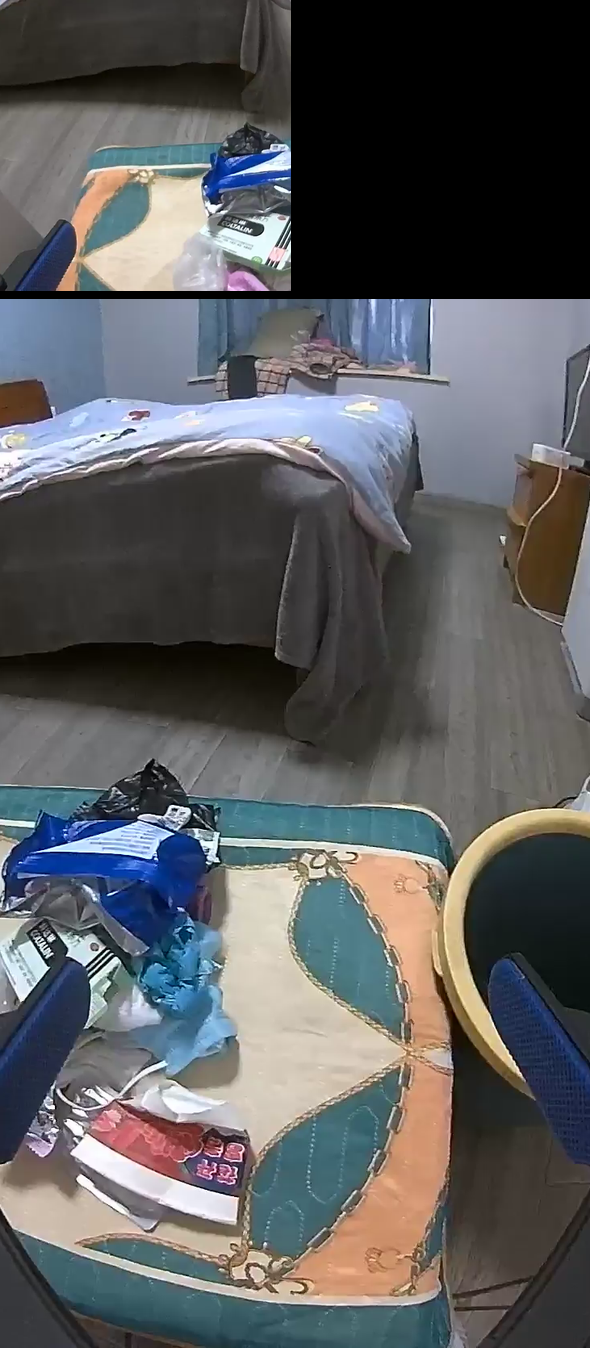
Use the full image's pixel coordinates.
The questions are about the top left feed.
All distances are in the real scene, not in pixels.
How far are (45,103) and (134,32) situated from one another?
517mm

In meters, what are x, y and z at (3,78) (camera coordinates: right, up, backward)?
(-0.730, 0.333, -1.237)

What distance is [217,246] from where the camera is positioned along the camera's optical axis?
0.30 m

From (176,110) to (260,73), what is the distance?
0.31 meters

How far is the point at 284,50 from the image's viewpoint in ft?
3.82

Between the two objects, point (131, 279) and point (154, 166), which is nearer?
point (131, 279)

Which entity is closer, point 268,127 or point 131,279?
point 131,279

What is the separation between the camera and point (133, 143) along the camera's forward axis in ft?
2.82

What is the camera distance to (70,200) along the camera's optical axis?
2.448ft

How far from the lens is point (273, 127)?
79.4 cm

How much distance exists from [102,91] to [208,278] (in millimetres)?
953

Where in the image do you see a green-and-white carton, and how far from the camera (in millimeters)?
(254, 242), 284 millimeters

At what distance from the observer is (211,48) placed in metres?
0.82

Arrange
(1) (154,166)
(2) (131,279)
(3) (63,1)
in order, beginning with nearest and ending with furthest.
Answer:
(2) (131,279) → (1) (154,166) → (3) (63,1)

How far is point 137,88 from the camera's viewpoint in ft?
3.55

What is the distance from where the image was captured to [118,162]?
46.8 cm

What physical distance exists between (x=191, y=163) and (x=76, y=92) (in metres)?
0.85

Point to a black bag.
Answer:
[248, 139]

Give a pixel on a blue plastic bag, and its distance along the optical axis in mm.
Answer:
(258, 171), 306 mm

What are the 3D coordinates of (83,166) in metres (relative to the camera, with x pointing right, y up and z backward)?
(-0.192, -0.063, -0.831)

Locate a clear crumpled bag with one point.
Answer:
[201,278]
